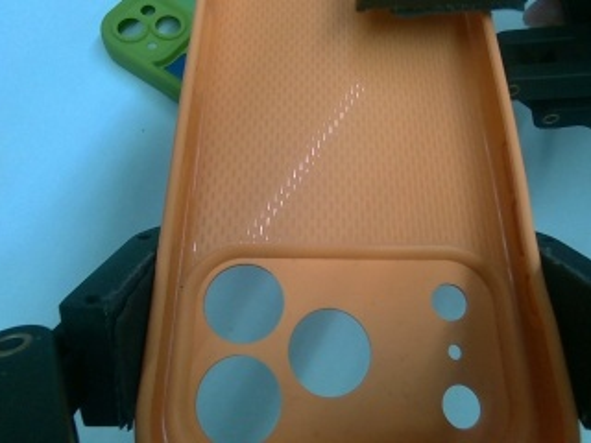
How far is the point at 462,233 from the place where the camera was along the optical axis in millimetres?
93

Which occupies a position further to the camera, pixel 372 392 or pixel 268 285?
pixel 268 285

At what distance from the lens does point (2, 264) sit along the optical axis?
0.168 metres

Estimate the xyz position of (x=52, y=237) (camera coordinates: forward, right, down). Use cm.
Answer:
(17.3, -10.5, 0.7)

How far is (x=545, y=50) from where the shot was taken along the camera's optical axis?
5.21 inches

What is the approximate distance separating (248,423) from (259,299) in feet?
0.162

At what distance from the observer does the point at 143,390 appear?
0.241 feet

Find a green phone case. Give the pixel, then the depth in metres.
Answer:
[146, 43], 0.193 metres

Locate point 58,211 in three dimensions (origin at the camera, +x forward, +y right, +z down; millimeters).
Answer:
(177, -105, -5)

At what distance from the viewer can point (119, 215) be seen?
17.9cm

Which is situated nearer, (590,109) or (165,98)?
(590,109)

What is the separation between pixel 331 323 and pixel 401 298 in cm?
9.2

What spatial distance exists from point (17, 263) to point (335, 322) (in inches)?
5.41

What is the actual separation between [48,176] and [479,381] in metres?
0.187

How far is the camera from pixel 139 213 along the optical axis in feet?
0.592

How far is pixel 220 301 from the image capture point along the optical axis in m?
0.173

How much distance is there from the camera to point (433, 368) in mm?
83
